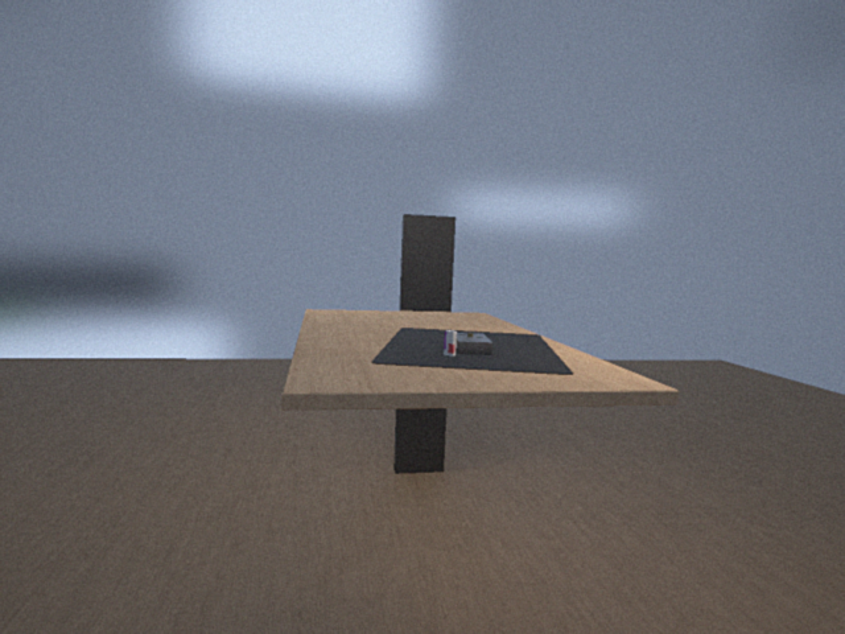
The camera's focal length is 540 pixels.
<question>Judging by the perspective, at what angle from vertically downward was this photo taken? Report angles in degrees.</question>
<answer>83 degrees.</answer>
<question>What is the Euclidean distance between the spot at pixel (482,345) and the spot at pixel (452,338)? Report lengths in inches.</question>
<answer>3 in.</answer>
